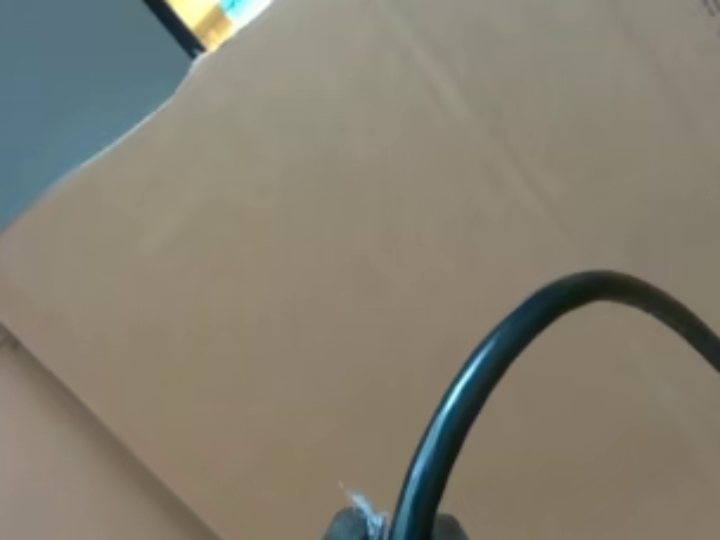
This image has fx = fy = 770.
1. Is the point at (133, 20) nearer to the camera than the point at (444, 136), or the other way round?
The point at (444, 136).
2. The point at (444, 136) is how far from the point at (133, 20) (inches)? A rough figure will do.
Approx. 54 inches.
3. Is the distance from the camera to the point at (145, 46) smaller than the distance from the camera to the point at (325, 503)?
No.
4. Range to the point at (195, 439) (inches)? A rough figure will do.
Approx. 38 inches.
